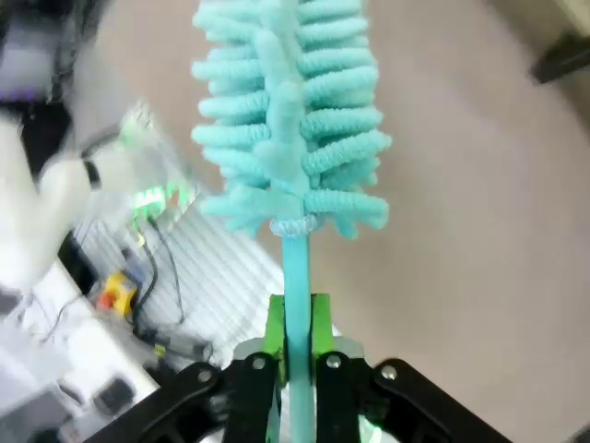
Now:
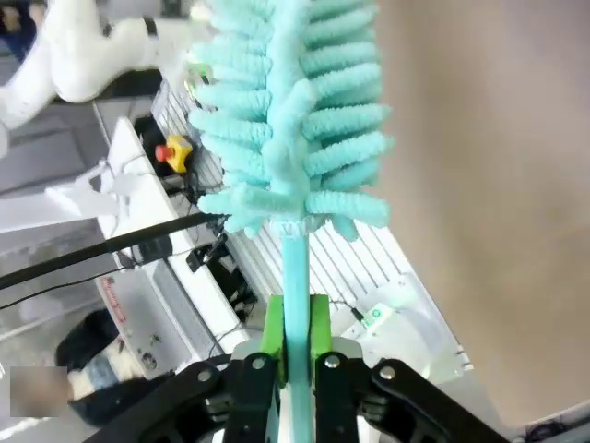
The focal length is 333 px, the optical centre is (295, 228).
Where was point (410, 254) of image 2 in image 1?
hidden
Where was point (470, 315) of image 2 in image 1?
hidden
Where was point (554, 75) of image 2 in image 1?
[548, 273]
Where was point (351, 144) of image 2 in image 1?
moved
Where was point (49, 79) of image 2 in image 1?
out of view
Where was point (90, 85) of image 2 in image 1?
[38, 268]
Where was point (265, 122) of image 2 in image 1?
moved
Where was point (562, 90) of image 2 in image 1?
[551, 284]
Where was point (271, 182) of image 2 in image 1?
moved
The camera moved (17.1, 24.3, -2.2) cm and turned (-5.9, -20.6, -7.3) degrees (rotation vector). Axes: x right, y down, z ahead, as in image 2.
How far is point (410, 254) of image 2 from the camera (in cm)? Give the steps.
Same point in image 1: hidden, so can't triangulate
Depth by eye ≈ 42.5 cm
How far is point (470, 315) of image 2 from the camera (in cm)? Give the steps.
Same point in image 1: hidden, so can't triangulate
Depth by eye ≈ 38.8 cm
